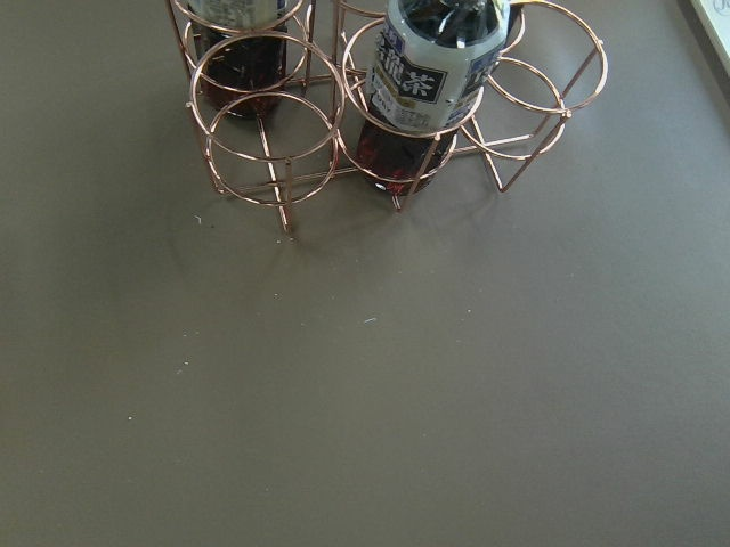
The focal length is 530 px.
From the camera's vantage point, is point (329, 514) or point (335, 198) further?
point (335, 198)

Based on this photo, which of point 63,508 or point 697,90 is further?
point 697,90

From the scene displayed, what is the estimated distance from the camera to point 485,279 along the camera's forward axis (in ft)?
1.340

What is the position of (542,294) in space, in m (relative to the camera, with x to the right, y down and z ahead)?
(0.138, 0.015, 0.411)

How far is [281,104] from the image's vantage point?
429mm

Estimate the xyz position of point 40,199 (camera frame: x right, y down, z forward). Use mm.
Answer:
(-234, -55, 381)

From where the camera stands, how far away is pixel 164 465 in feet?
1.122

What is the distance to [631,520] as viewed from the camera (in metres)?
0.369

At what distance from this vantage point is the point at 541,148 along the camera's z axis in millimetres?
367

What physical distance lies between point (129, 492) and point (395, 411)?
7.05 inches

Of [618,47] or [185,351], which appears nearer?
[185,351]

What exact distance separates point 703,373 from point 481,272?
0.189 meters

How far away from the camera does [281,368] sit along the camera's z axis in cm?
36.9

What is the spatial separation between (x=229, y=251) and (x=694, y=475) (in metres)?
0.377

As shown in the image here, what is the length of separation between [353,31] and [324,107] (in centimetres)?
7.9

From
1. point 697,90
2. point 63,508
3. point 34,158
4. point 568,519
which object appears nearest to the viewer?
point 63,508

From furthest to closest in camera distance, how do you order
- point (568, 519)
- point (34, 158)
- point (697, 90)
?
point (697, 90)
point (34, 158)
point (568, 519)

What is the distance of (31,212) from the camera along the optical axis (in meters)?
0.377

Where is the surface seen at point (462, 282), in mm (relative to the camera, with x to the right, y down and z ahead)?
(75, 5, 406)

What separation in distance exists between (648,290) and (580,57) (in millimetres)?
221

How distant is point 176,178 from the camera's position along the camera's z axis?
0.399 meters

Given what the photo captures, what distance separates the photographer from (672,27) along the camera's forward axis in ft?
1.669

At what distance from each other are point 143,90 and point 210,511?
1.036 ft
